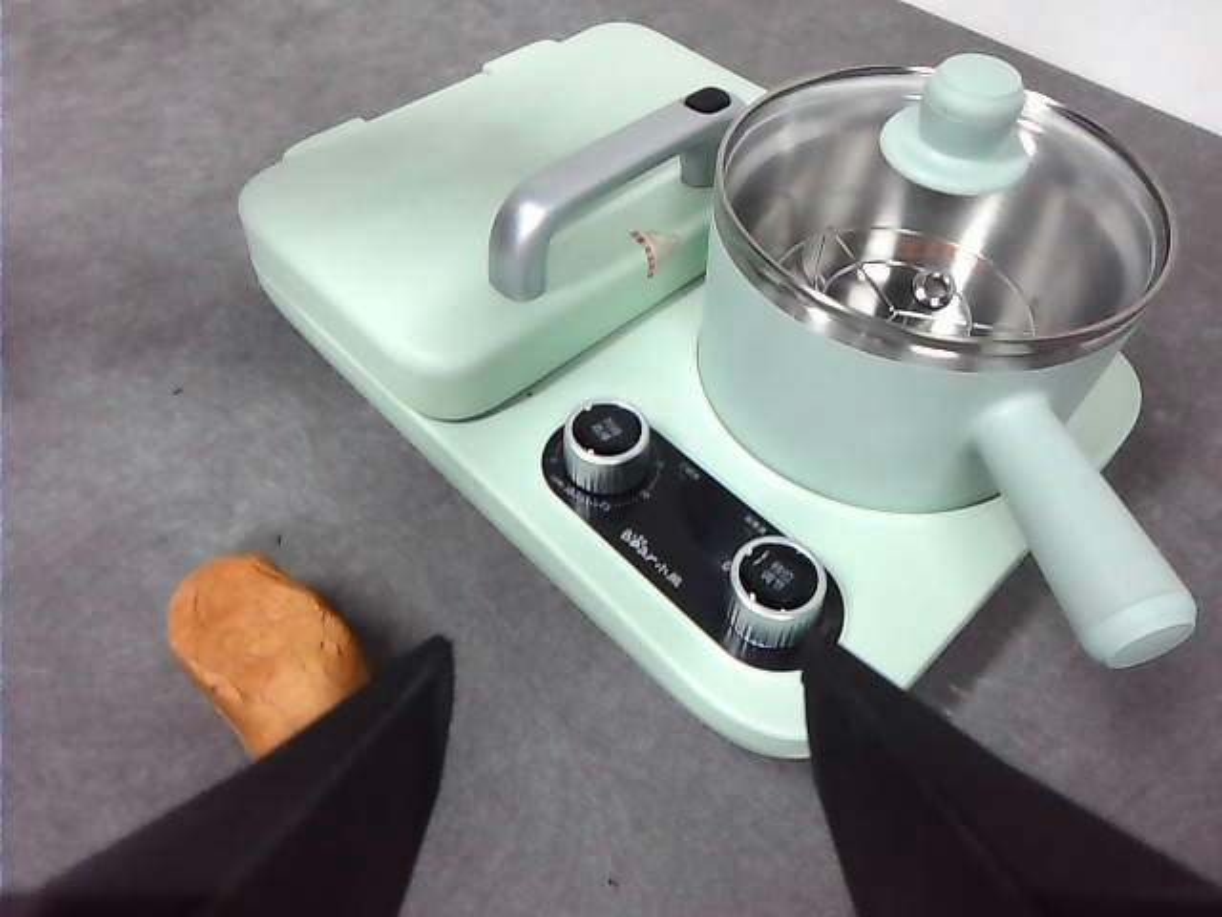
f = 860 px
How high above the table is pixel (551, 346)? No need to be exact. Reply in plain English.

Relative to the table, the height of pixel (551, 346) is 3 inches.

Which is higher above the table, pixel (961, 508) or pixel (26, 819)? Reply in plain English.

Of pixel (961, 508) and pixel (26, 819), pixel (961, 508) is higher.

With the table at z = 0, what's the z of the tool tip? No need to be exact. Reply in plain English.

The tool tip's height over the table is 8 inches.

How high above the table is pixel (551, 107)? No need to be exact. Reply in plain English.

Pixel (551, 107) is 3 inches above the table.

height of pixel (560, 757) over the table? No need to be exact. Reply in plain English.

Relative to the table, the height of pixel (560, 757) is 0 inches.

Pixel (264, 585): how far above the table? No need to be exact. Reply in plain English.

Pixel (264, 585) is 2 inches above the table.

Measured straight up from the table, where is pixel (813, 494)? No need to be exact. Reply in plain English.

Relative to the table, the height of pixel (813, 494) is 2 inches.

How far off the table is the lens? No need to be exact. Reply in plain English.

The lens's height over the table is 13 inches.

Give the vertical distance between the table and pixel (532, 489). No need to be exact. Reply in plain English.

Relative to the table, the height of pixel (532, 489) is 2 inches.

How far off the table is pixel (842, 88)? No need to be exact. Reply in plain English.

Measured up from the table, pixel (842, 88) is at 6 inches.

